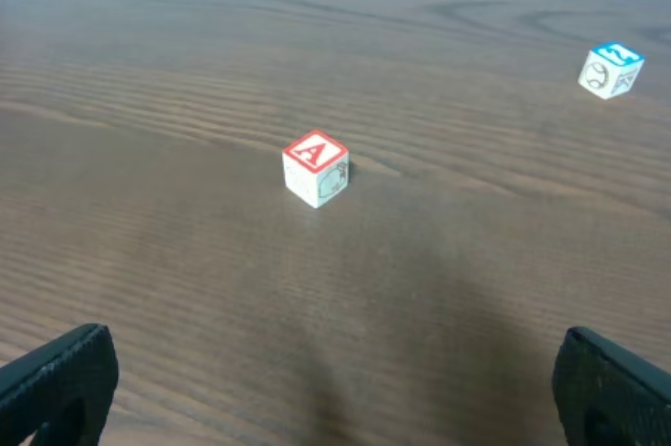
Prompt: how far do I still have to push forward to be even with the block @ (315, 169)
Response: 18.5 centimetres or so.

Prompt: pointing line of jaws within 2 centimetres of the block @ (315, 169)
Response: no

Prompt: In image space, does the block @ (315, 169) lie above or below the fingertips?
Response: In the photo, the block @ (315, 169) is above the fingertips.

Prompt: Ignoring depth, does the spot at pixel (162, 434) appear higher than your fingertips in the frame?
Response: No.

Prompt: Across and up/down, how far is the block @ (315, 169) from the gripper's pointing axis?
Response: Move 0.9 centimetres left and 4.5 centimetres down.

